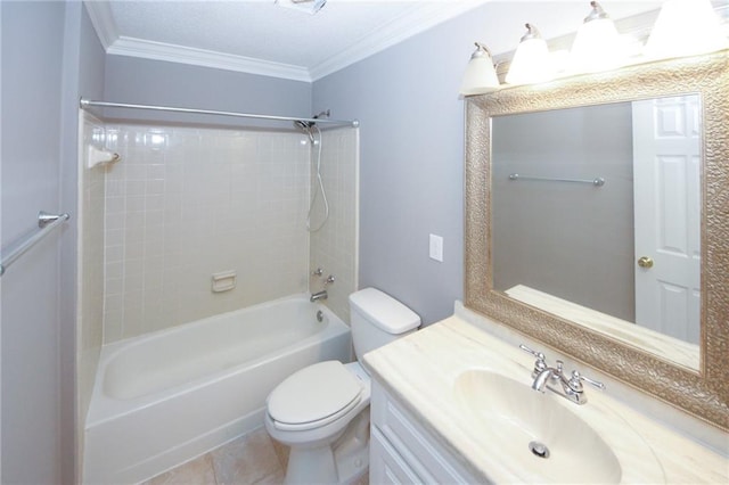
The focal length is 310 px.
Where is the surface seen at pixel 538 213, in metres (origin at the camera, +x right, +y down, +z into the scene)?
(0.63, -0.10, 1.13)

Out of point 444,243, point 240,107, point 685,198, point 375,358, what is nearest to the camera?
point 685,198

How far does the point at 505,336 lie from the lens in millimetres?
1188

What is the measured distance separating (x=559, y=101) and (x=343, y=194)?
1.41 meters

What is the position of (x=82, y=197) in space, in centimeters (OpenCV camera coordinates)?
(-127, -20, 141)

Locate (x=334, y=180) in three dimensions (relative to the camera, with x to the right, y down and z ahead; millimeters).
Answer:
(-220, -453, 2287)

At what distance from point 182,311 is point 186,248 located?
460 millimetres

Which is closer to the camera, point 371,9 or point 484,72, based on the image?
point 484,72

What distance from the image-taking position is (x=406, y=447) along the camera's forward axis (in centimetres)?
95

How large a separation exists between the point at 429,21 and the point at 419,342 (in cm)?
140

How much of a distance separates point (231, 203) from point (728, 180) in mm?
2473

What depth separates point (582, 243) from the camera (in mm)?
1016

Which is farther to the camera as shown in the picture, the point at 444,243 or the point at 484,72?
the point at 444,243

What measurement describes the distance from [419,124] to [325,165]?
40.9 inches

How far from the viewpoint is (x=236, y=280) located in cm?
245

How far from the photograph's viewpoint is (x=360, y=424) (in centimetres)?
173

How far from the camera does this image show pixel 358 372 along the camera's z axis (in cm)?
170

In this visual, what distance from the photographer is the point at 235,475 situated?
1596mm

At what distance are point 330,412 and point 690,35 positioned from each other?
5.45ft

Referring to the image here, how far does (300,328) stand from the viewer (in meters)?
2.64

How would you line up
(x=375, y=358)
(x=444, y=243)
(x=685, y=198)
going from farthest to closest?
(x=444, y=243) → (x=375, y=358) → (x=685, y=198)

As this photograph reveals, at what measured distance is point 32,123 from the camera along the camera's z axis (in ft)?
3.14

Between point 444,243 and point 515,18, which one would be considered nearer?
point 515,18
